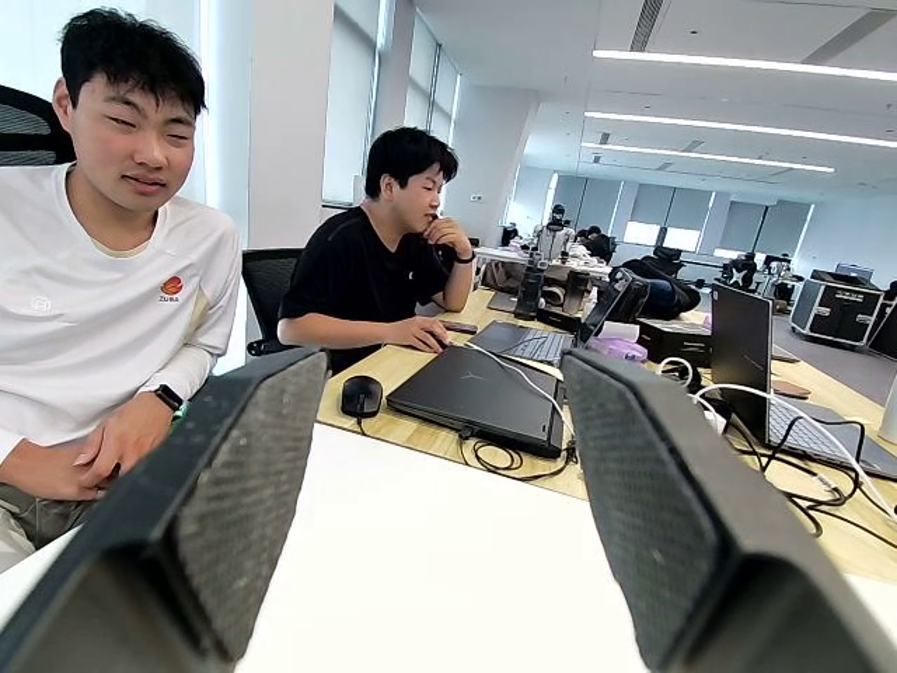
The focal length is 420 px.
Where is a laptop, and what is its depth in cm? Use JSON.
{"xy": [502, 421], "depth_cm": 64.7}
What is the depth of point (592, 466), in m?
0.083
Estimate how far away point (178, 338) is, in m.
0.729
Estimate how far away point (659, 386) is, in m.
0.070
